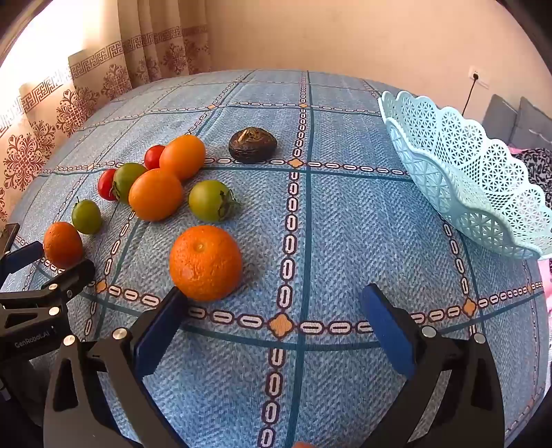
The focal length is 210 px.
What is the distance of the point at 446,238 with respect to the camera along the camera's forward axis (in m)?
0.12

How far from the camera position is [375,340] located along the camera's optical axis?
0.09m

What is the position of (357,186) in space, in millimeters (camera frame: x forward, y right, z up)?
(158, 67, 33)

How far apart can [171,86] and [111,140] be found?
0.21 meters

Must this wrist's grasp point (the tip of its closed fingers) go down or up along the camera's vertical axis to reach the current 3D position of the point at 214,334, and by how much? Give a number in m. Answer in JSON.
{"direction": "down", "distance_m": 0.019}

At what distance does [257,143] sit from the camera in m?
0.16

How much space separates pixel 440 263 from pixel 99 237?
26.2cm

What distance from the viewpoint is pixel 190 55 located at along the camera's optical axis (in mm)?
754

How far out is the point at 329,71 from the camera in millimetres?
846

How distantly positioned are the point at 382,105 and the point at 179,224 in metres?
0.18

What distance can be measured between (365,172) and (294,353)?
150mm

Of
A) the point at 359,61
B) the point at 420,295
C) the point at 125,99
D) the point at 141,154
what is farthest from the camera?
the point at 359,61

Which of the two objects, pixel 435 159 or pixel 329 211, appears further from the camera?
pixel 329 211

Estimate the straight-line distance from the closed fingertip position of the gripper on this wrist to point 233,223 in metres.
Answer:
0.05

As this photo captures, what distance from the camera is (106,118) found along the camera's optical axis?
0.906 feet

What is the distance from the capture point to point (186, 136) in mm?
156

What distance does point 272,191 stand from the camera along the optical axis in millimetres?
156

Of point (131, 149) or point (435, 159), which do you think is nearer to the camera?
point (435, 159)

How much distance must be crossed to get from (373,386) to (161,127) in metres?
0.33

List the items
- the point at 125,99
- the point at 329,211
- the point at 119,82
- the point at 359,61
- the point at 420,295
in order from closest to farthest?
the point at 420,295 < the point at 329,211 < the point at 125,99 < the point at 119,82 < the point at 359,61

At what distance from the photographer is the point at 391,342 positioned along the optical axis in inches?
2.67

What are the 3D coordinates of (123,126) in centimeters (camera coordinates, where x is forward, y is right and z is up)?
(24.2, -23.4, 15.9)

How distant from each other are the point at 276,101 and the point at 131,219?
23.6cm

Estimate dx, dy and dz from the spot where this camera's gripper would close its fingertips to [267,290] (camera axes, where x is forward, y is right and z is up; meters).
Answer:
(-0.016, -0.004, 0.002)

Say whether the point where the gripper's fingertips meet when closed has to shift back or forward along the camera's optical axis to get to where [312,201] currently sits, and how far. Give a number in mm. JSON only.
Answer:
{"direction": "forward", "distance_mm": 20}

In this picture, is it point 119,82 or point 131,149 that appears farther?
point 119,82

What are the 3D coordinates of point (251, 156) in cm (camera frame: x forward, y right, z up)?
(16.7, -1.8, 5.8)
